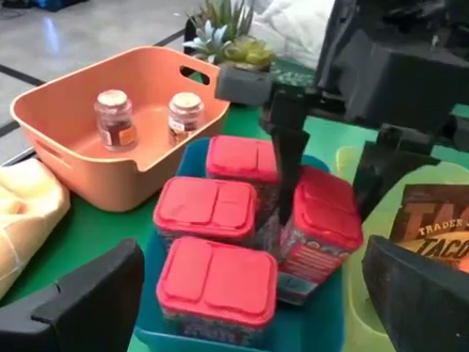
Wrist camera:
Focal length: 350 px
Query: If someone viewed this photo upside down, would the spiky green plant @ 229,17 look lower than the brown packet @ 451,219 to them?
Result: Yes.
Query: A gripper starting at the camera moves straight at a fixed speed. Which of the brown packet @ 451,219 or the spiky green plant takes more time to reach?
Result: The spiky green plant.
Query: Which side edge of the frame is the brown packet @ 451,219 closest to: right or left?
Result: Right.
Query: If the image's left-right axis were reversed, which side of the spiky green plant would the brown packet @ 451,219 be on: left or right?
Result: Left.
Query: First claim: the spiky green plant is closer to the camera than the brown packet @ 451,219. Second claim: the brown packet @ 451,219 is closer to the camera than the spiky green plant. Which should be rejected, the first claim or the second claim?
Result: The first claim.
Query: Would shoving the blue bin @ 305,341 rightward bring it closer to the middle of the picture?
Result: No.
